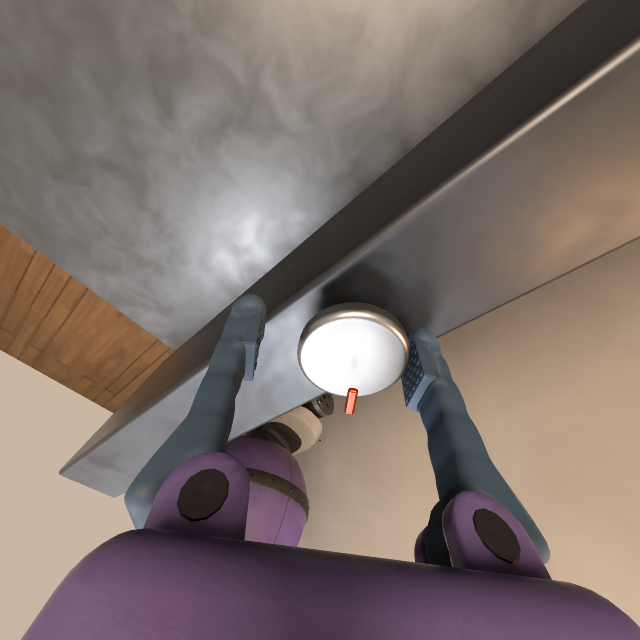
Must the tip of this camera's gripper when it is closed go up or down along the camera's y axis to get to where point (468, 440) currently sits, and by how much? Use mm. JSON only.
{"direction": "down", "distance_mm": 31}

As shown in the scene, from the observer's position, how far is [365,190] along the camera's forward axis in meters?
0.277

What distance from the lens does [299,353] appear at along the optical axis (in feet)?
0.404

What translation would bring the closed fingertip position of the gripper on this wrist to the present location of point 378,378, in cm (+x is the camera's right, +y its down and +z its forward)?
(2.3, 2.4, -0.8)

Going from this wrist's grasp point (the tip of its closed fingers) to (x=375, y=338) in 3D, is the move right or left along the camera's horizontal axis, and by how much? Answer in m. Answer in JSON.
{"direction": "right", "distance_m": 0.018}

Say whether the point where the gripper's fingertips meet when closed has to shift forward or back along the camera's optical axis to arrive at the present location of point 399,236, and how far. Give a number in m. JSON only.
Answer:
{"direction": "back", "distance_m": 0.019}

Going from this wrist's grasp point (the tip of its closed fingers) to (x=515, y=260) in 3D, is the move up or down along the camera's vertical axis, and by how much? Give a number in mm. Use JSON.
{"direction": "up", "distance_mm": 38}

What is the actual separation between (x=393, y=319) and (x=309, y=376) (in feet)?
0.181

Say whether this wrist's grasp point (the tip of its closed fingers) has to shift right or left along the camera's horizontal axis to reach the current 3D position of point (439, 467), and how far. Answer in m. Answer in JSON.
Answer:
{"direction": "right", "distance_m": 0.032}

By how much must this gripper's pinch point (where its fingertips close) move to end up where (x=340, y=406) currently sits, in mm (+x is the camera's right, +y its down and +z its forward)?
(108, 485, 1196)

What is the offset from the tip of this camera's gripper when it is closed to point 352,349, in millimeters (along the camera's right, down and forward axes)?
(8, 7, -17)

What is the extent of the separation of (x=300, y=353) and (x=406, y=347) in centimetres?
5.4

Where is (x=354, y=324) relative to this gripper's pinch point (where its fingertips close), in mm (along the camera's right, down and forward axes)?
(8, -6, -25)

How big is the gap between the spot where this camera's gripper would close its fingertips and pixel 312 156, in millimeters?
254

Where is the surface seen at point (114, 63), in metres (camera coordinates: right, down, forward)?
(-0.222, -0.278, 0.253)

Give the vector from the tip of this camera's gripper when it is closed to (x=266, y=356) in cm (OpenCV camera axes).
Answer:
(-4.6, 1.8, 3.0)

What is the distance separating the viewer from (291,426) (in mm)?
812

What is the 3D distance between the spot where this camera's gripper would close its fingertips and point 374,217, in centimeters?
7.6

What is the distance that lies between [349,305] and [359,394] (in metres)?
0.055

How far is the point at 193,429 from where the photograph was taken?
61 millimetres
